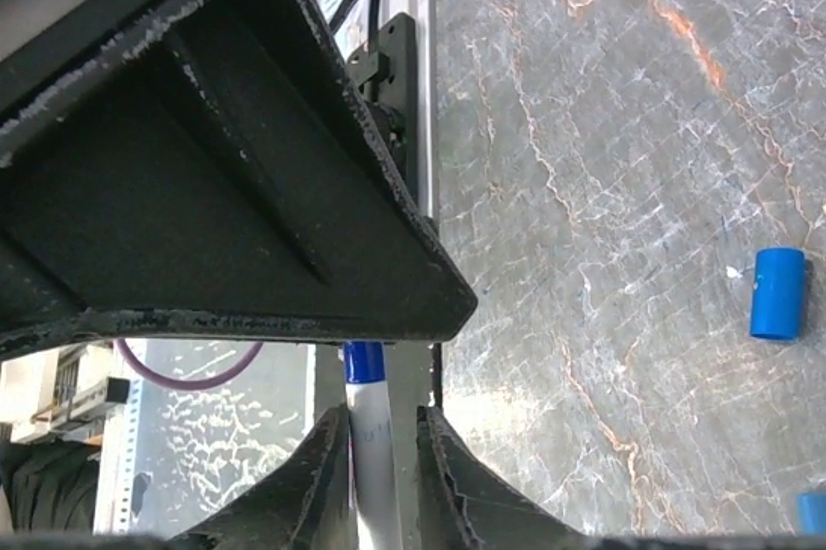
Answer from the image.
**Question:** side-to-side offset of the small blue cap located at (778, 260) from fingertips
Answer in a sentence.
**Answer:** The left-right offset of the small blue cap located at (778, 260) with respect to the end effector is 5.4 in right.

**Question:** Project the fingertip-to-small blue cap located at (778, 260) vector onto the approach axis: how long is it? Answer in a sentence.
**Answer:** The fingertips would draw level with the small blue cap located at (778, 260) after a forward move of 3.3 in.

